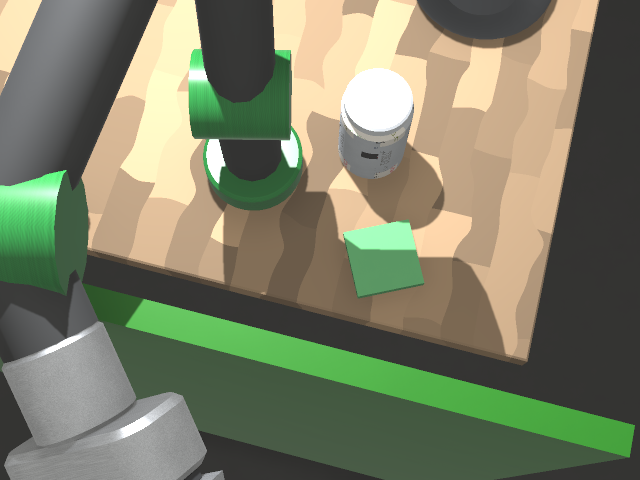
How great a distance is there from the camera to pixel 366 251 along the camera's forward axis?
3.131 ft

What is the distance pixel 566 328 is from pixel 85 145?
4.319 ft

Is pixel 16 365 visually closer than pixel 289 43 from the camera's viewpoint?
Yes

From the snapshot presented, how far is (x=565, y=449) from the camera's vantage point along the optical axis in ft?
2.037

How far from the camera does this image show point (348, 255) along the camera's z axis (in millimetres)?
955

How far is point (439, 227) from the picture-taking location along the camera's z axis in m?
0.972

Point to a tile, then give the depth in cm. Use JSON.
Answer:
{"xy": [383, 258], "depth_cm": 95.2}

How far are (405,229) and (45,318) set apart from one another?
1.635 ft

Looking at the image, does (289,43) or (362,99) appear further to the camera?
(289,43)

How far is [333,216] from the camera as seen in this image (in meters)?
0.974

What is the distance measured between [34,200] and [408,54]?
59.6 cm

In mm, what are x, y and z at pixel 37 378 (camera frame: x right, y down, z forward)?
(-157, 77, 527)

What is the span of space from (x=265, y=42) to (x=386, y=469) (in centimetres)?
77.3

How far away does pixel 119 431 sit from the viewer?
515 mm

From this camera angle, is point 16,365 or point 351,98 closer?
point 16,365

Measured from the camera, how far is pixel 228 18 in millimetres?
702

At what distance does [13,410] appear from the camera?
5.448 ft

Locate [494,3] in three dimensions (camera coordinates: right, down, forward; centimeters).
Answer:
(19.1, -25.8, 103.8)
